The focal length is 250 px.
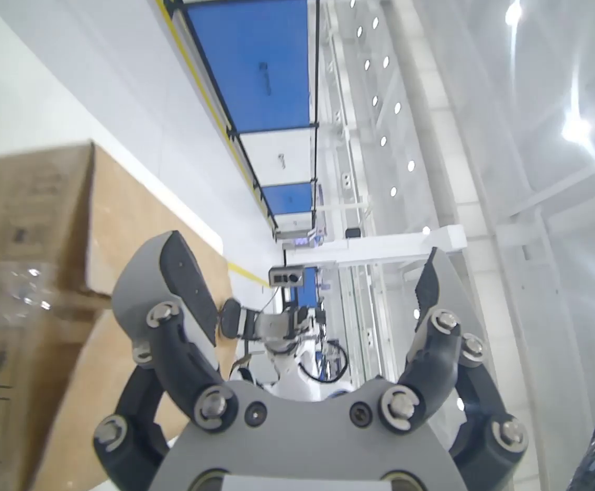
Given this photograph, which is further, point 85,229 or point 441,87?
point 441,87

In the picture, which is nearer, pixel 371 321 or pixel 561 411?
pixel 561 411

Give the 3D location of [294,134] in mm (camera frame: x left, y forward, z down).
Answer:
(39, 3094, -1390)

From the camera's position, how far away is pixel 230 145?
309.4 cm

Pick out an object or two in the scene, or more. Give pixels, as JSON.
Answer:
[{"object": "box", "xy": [26, 223]}]

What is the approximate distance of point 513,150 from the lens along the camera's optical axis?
4.16m

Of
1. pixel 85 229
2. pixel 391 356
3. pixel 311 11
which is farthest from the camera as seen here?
pixel 391 356

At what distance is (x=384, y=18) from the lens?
6409 mm

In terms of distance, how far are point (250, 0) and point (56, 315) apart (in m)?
2.46

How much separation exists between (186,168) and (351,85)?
7.19m

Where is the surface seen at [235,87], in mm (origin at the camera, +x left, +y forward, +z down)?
(621, 2439, -1582)

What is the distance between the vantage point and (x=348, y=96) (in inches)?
282.39

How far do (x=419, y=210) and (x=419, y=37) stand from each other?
14.025ft

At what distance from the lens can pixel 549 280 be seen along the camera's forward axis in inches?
152.38

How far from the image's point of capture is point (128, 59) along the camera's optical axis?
135.2cm

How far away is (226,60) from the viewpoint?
7.149 feet

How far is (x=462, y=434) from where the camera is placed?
0.218 ft

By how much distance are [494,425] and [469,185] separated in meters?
6.22
